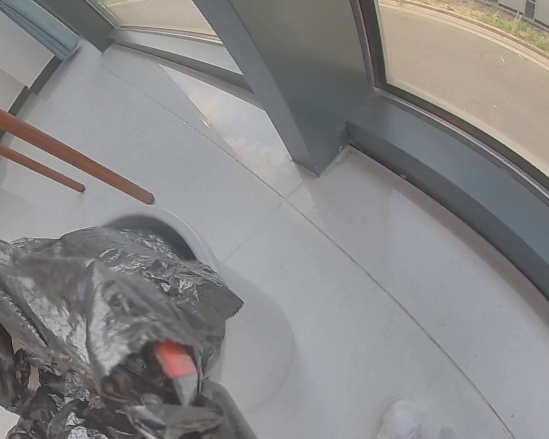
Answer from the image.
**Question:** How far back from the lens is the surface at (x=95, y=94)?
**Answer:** around 98.0 cm

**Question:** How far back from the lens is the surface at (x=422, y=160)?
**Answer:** around 33.9 cm

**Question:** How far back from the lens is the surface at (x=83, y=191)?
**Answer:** around 70.2 cm

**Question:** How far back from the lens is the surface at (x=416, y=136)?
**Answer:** around 35.4 cm

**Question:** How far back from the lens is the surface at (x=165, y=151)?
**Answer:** around 61.3 cm

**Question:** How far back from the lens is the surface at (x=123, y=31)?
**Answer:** around 104.2 cm

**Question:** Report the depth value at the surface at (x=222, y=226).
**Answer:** around 47.1 cm

